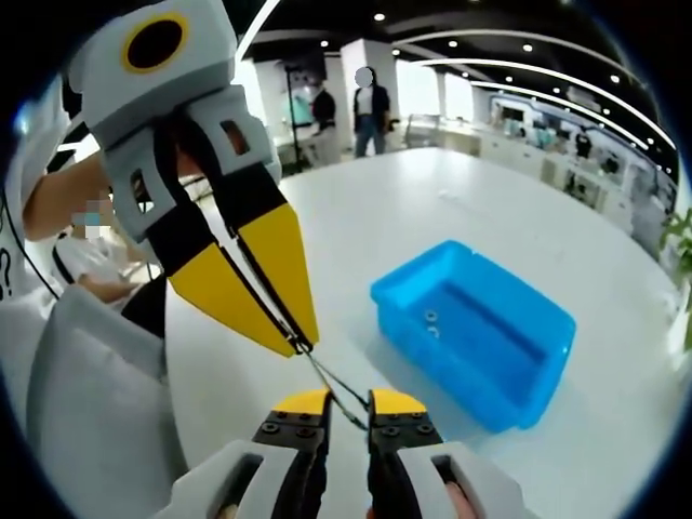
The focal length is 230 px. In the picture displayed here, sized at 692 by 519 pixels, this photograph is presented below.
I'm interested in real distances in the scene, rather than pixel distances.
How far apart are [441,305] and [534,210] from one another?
17.47 inches

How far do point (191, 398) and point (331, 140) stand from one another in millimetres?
2357

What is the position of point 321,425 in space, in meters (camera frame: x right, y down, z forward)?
(-0.010, 0.055, 0.070)

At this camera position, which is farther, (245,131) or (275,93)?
(275,93)

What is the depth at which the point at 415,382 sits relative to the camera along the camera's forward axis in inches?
7.04

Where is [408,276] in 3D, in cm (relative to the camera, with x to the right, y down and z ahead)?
(5.5, 0.1, 20.9)

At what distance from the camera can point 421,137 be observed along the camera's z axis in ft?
7.556

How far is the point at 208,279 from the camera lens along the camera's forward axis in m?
0.070

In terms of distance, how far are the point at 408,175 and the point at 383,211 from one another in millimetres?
256

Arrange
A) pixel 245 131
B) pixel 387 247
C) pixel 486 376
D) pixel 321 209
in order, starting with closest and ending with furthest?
1. pixel 245 131
2. pixel 486 376
3. pixel 387 247
4. pixel 321 209

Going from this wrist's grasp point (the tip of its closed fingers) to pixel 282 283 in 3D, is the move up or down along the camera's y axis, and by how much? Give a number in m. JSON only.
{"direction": "up", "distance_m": 0.058}

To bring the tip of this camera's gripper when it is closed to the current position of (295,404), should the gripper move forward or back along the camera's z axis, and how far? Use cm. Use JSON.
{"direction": "back", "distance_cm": 4.3}

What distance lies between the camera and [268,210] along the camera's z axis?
0.078 metres

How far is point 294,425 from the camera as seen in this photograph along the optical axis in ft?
0.224

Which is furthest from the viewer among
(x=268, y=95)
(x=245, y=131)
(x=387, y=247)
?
(x=268, y=95)

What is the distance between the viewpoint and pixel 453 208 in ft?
1.392

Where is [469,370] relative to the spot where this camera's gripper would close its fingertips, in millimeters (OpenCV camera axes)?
(82, 6, 12)

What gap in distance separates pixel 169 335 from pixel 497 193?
0.754m

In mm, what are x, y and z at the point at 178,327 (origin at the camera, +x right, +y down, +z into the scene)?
(-237, 73, 248)

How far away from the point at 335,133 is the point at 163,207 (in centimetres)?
237.1

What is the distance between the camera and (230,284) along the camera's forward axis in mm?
73

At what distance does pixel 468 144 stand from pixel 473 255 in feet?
9.181

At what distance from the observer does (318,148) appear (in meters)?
2.014

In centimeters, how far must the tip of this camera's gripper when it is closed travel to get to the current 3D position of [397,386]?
7.3

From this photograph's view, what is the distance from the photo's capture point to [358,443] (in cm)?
14.2

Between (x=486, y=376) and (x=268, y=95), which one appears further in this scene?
(x=268, y=95)

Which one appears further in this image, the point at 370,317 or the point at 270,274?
the point at 370,317
